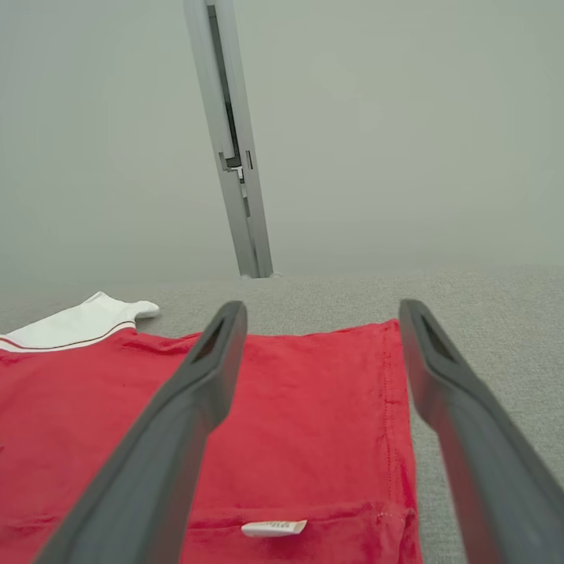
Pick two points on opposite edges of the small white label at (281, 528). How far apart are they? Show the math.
Physical size ≈ 3.1 cm
Opposite edges: (241, 529), (303, 528)
Size in the image = √((303 − 241)² + (529 − 528)²) = 62 px
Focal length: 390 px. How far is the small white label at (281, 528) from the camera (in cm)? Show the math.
Distance = focal length × physical size ÷ size in the image = 390 × 3.1 ÷ 62 = 19.5 cm
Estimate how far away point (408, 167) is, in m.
0.726
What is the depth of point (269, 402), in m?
0.300
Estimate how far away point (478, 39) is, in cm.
62.8
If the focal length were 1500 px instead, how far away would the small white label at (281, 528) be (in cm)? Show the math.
Distance = focal length × physical size ÷ size in the image = 1500 × 3.1 ÷ 62 = 75.0 cm
